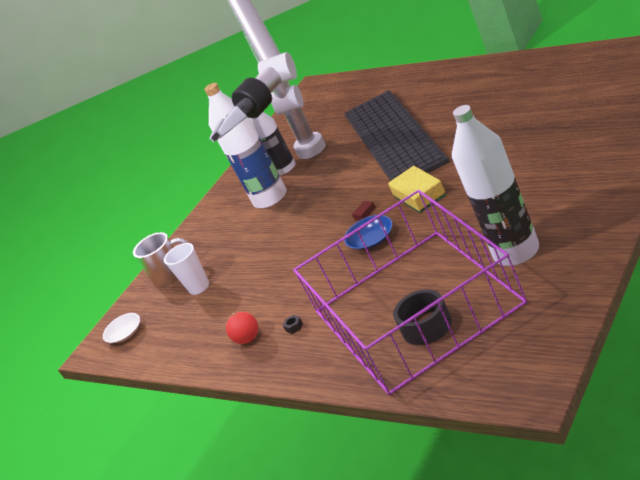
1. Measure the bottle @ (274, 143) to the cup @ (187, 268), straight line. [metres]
0.43m
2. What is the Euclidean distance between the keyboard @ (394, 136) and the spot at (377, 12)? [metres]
2.55m
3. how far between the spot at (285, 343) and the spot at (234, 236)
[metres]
0.46m
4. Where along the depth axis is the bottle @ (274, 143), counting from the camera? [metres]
2.40m
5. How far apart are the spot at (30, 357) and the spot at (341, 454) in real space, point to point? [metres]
1.48m
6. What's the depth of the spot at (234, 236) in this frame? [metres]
2.31m
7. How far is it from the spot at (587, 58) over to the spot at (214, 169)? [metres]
2.13m
